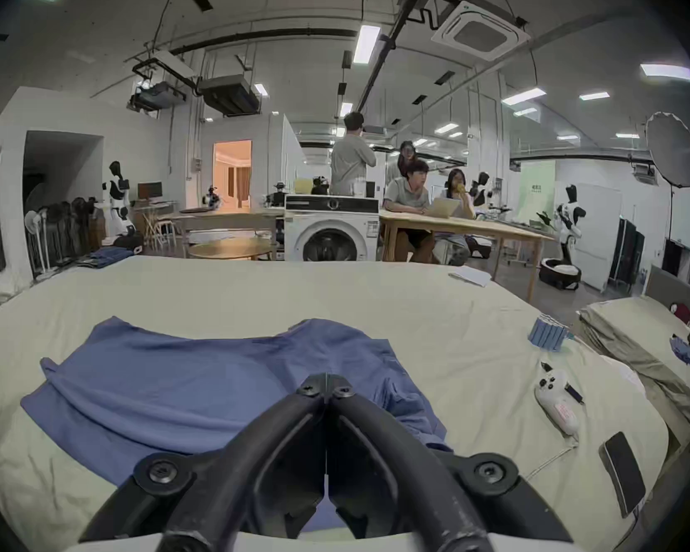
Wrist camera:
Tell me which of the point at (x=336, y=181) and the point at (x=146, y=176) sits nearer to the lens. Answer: the point at (x=336, y=181)
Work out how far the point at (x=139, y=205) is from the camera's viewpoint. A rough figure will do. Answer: 3.5 m
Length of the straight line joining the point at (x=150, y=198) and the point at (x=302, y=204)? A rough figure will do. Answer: 4.9 m
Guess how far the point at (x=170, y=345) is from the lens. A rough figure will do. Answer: 0.3 m
